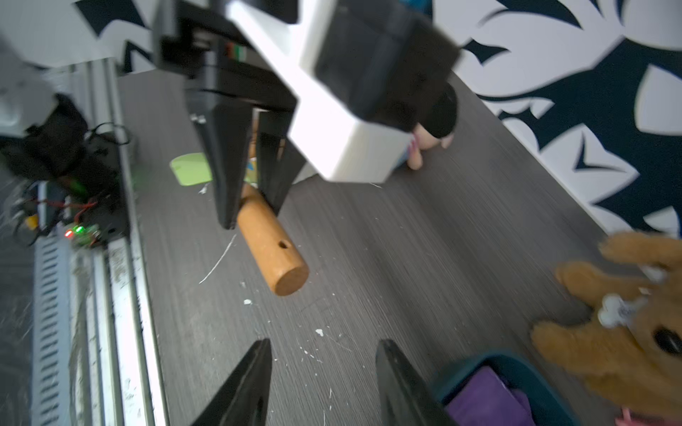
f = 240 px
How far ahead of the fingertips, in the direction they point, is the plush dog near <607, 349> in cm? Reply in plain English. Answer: In the pointing direction, the distance still to close between the jaws and the plush dog near <607, 349> is 12.1 cm.
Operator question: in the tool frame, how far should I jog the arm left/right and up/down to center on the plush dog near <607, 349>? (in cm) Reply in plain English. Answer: The alignment correction needed for the plush dog near <607, 349> in gripper coordinates is 31.9 cm to the right and 16.4 cm down.
